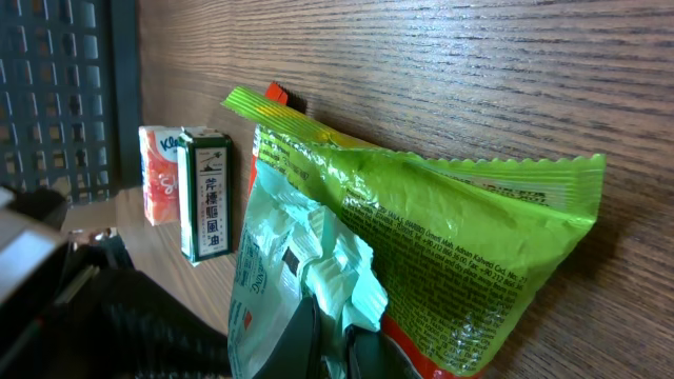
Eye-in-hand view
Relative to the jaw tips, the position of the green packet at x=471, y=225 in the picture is higher.
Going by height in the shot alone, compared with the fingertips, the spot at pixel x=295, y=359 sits lower.
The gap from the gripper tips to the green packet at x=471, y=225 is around 4 centimeters.
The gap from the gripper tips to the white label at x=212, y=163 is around 18 centimeters.
